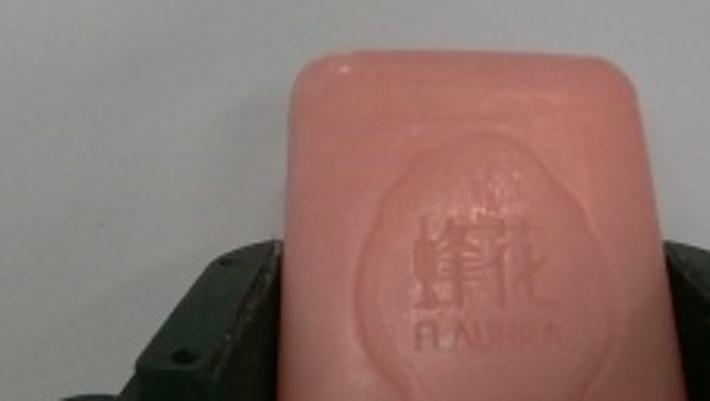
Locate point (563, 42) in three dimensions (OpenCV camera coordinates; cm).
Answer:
(4.1, -3.1, 13.5)

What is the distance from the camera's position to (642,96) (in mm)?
130

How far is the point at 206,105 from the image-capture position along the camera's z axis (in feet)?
0.43

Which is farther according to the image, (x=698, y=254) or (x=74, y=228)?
(x=74, y=228)

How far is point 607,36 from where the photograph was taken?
0.447 feet

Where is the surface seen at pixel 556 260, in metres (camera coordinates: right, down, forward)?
(0.024, 0.007, 0.081)

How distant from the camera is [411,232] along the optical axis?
8.3 centimetres

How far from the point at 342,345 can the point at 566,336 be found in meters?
0.03

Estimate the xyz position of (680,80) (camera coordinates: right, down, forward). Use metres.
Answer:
(0.064, -0.023, 0.132)

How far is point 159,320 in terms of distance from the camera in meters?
0.11

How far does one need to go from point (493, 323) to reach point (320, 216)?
2.5 cm

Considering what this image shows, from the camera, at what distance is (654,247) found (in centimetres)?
8.3

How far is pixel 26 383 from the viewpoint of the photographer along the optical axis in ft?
0.36

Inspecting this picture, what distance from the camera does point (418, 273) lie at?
8.1cm

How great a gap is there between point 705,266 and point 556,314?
0.88 inches

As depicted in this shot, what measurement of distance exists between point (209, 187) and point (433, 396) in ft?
0.21

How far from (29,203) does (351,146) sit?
2.60 inches

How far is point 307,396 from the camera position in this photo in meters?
0.08

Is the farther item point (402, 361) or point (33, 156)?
point (33, 156)

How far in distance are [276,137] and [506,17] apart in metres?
0.05
